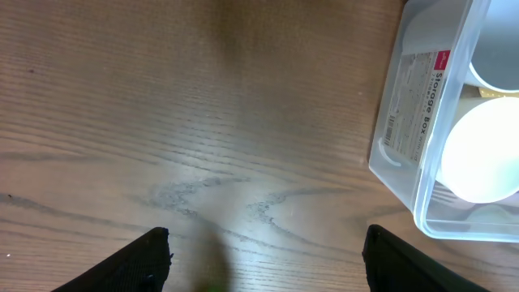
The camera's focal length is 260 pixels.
Give the two-axis move, ignoring depth, that centers the gripper on the container at (442,23).
Options: right 0.123 m, down 0.070 m | right 0.123 m, up 0.070 m | left 0.123 m, down 0.070 m | left 0.123 m, up 0.070 m
right 0.123 m, up 0.070 m
Should the TCP slide left or right to align with the white cup at (478,173)?
Options: right | left
right
Forward distance along the gripper's axis, fingertips to the container at (442,23)?
Options: 0.061 m | 0.125 m
0.125 m
Teleop check — nudging the hand 0.17 m forward, would it still be short of the white cup at (478,173)?
Options: No | Yes
No
